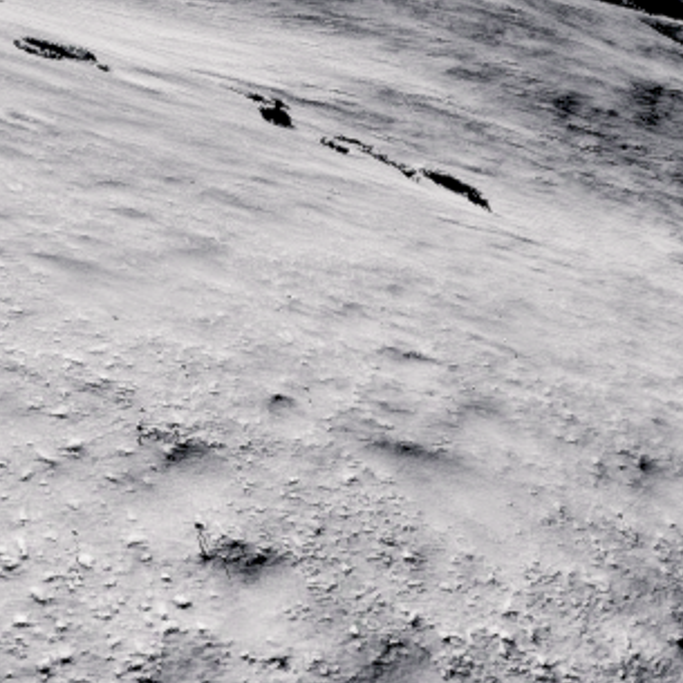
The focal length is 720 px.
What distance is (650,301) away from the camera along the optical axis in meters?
16.1

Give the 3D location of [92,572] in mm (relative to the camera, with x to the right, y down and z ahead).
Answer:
(-1546, 1375, 4846)

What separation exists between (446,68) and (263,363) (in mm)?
43176

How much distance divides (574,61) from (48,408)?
208 ft

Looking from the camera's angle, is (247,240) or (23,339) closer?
(23,339)

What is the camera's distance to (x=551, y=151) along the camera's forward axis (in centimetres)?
3626

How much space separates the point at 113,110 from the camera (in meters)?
14.1

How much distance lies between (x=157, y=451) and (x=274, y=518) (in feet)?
3.47

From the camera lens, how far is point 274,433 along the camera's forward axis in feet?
22.2

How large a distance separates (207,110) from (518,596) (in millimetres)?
14990

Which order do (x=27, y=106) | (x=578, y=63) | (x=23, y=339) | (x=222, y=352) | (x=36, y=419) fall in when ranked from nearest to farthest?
(x=36, y=419) → (x=23, y=339) → (x=222, y=352) → (x=27, y=106) → (x=578, y=63)

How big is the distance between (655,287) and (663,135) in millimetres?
37519

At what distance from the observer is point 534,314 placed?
12.2 metres

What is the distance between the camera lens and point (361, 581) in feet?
18.8

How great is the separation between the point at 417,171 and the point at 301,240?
1199 centimetres

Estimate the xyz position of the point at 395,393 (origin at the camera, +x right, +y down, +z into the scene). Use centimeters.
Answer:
(61, 50, 832)

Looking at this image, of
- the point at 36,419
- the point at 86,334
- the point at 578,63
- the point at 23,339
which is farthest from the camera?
the point at 578,63

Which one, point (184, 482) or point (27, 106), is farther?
point (27, 106)

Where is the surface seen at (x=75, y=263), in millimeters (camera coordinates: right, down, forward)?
(-2977, -926, 8014)

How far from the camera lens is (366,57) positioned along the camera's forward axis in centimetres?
4213

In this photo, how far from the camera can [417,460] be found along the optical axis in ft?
24.2

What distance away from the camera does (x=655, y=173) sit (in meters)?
42.2

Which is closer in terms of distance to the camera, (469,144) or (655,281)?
(655,281)
